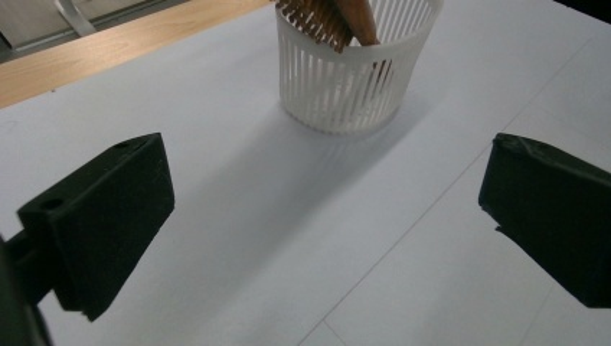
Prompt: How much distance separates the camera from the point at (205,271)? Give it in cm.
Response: 20.1 centimeters from the camera.

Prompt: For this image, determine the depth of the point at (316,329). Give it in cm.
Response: Roughly 18.7 centimeters.

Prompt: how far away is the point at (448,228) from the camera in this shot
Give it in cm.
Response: That's 23.2 centimeters.

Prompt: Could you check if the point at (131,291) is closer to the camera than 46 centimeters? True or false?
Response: true

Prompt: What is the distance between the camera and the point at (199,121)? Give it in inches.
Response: Around 10.8 inches.

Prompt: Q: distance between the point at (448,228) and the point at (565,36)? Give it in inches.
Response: Close to 14.0 inches.

